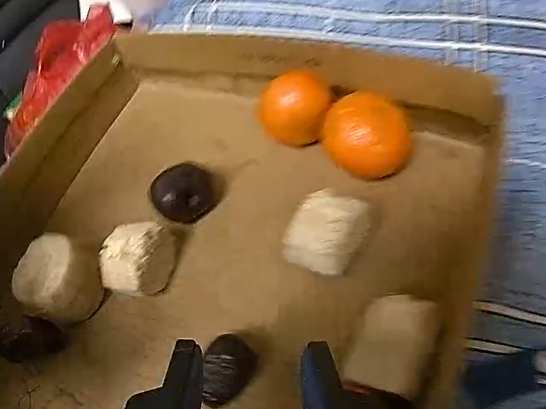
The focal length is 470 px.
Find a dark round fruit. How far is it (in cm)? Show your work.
Pixel: (182, 191)
Edges: (157, 214), (212, 171)
Apparent size = √((212 − 157)² + (214 − 171)²) = 70 px
Real size ≈ 2.9 cm
Distance from the camera = focal length × real size / apparent size = 470 × 2.9 / 70 = 19.5 cm
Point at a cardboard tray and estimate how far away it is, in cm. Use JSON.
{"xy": [71, 134], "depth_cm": 23.5}
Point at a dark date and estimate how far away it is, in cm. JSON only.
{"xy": [228, 369], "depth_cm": 15.4}
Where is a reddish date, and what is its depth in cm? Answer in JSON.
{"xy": [27, 338], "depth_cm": 17.7}
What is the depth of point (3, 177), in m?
0.208
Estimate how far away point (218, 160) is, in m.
0.217
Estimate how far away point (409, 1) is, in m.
0.218
